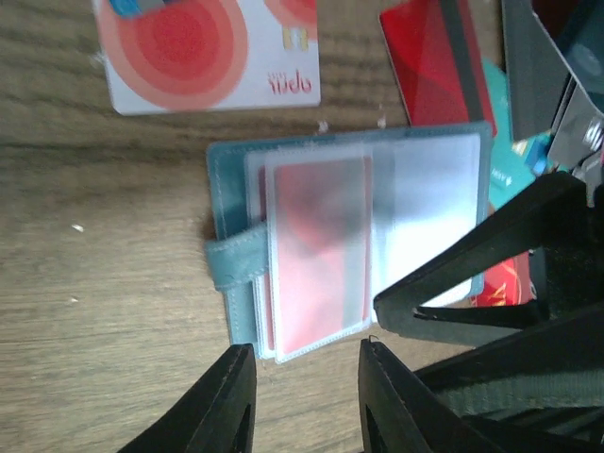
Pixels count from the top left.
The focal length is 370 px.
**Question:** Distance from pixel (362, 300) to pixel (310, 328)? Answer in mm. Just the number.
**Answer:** 33

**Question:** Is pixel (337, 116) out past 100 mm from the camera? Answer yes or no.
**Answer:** yes

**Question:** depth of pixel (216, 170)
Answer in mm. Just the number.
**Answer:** 154

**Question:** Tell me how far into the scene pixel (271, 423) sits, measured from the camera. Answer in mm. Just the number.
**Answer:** 199

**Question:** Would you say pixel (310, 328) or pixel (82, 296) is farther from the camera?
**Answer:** pixel (310, 328)

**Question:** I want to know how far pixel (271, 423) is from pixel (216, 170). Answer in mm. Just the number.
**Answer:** 138

